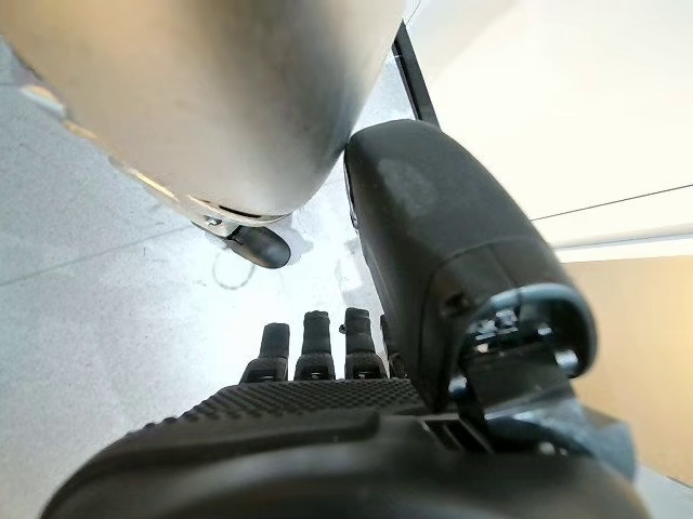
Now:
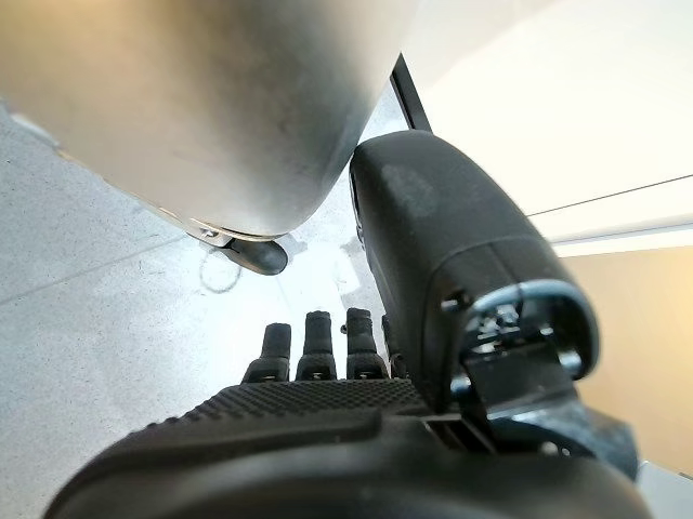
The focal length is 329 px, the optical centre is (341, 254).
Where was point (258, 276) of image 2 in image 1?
[260, 269]
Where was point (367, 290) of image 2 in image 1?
[370, 287]
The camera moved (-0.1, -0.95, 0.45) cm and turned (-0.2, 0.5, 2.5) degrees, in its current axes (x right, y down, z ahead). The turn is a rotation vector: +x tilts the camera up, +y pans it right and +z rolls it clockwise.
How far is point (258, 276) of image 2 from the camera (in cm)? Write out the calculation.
Match in image 1: (260, 269)
Lens distortion: small
With the camera's turn undone = (260, 269) rotated by (0.2, -0.5, -2.5) degrees = (258, 271)
Parallax in y = 271 − 276 = -5 px, too small to triangulate
Depth ≈ 68.9 cm
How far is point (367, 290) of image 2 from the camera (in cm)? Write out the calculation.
Match in image 1: (370, 287)
Lens distortion: small
With the camera's turn undone = (370, 287) rotated by (0.2, -0.5, -2.5) degrees = (368, 285)
Parallax in y = 285 − 290 = -5 px, too small to triangulate
Depth ≈ 77.4 cm
